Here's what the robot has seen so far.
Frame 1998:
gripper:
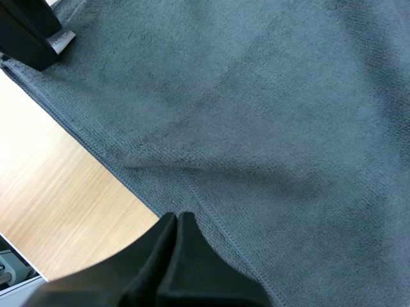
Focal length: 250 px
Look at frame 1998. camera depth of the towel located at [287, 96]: 0.207 m
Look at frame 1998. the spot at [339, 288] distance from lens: 0.169 m
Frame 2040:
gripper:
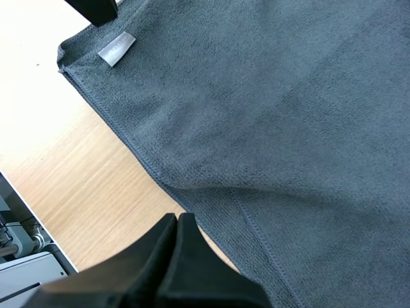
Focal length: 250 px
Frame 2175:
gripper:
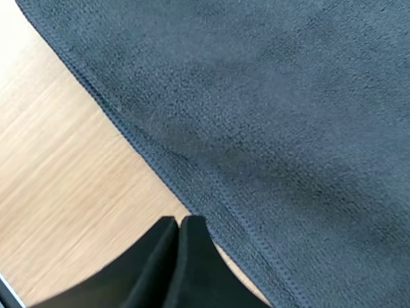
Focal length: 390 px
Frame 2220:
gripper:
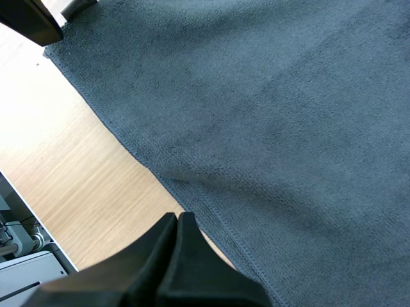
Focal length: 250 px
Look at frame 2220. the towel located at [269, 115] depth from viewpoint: 0.196 m
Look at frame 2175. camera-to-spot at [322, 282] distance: 0.188 m
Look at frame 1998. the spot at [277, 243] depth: 0.177 m
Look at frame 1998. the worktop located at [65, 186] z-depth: 0.215 m
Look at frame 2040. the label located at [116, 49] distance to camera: 0.222 m
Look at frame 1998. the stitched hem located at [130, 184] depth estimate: 0.207 m
